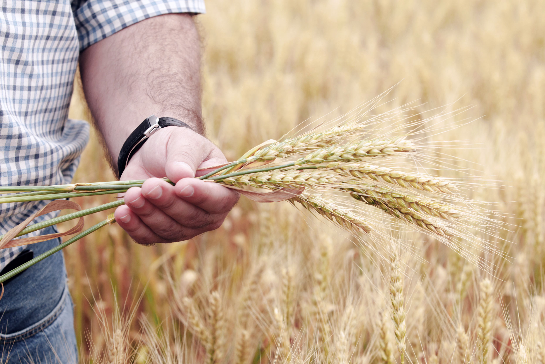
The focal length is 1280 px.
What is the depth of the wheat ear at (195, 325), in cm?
109.5
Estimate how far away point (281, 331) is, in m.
1.036
